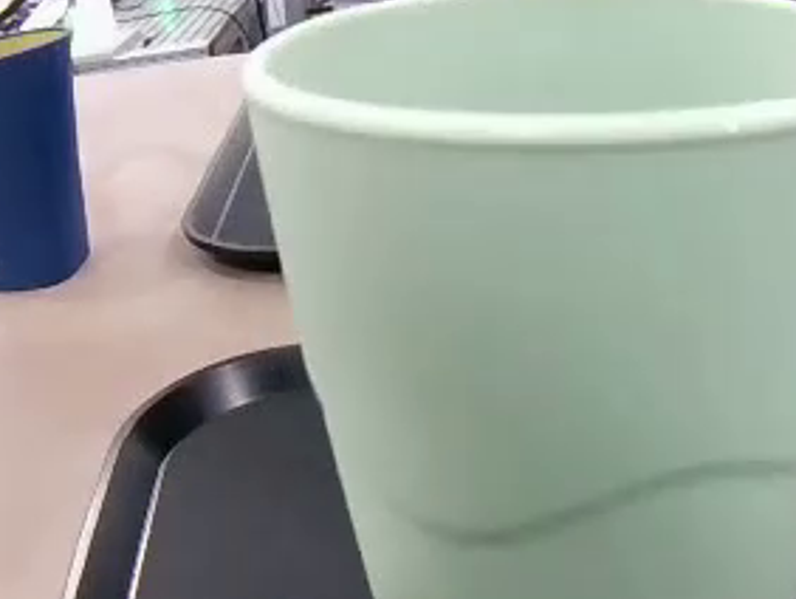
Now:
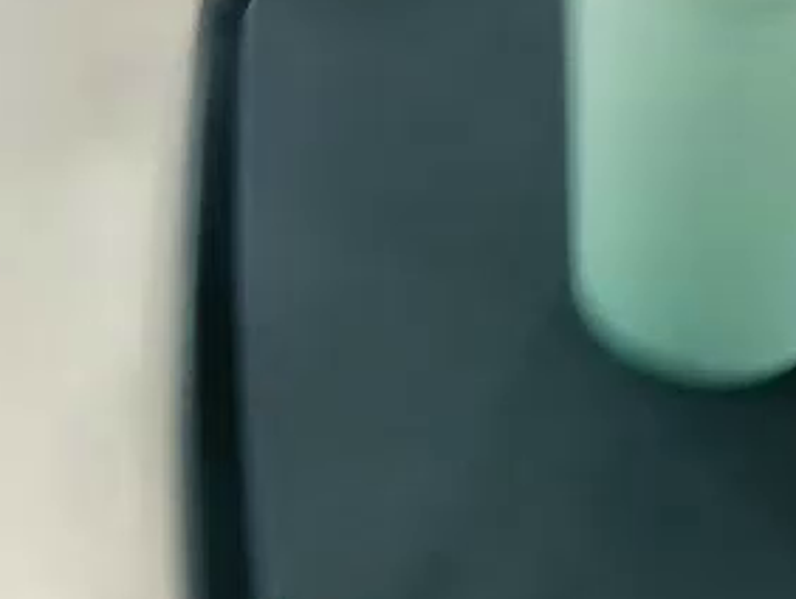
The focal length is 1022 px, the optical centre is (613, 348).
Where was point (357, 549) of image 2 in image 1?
out of view
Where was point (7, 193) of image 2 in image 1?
out of view
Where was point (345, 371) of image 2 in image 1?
out of view
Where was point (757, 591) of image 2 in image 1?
out of view
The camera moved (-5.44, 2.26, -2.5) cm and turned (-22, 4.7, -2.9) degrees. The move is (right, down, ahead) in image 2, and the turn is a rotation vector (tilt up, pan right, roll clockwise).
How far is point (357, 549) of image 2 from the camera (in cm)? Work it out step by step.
Match in image 1: out of view, so can't triangulate
Estimated depth ≈ 20.8 cm
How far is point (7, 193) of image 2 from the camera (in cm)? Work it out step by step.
Match in image 1: out of view, so can't triangulate
Estimated depth ≈ 27.0 cm
